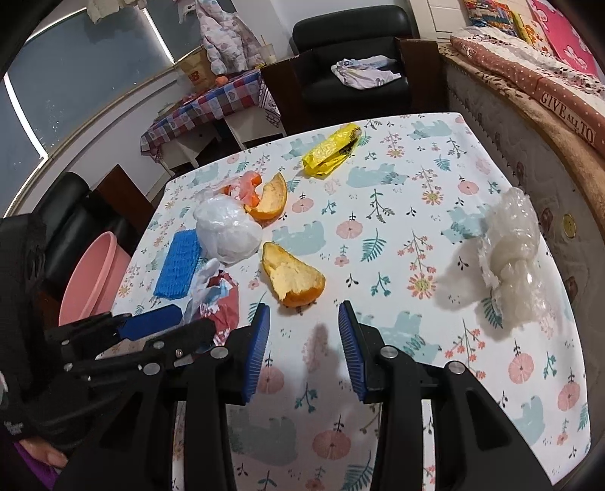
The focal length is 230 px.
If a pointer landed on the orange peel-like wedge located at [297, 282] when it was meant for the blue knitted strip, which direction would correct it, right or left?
left
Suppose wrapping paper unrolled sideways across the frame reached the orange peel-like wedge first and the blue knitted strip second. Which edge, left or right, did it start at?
right
